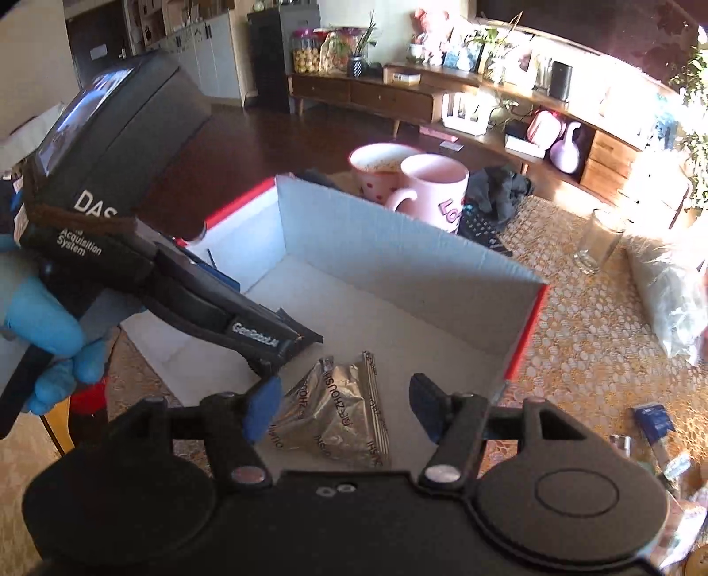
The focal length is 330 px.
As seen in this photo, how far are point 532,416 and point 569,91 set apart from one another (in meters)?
1.852

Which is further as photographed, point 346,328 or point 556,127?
point 556,127

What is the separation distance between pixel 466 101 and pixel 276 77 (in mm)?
1448

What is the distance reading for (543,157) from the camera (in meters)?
1.324

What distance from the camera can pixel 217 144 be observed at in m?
2.001

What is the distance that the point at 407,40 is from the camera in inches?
61.13

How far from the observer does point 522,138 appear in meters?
1.348

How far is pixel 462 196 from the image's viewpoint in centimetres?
35.2

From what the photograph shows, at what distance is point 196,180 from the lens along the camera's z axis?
65.20 inches

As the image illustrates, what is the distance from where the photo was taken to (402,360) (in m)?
0.293

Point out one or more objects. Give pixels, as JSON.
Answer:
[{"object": "blue glove", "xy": [40, 319]}]

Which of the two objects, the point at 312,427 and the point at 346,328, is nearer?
the point at 312,427

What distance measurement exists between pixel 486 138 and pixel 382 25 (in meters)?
1.053

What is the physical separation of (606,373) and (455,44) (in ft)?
6.300

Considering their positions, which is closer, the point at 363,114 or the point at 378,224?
the point at 378,224

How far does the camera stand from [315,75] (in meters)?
1.824

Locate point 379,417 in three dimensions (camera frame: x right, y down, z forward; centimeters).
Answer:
(2.4, 8.7, 24.2)

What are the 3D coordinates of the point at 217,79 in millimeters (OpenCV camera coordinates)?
(-1250, -2150, 2471)
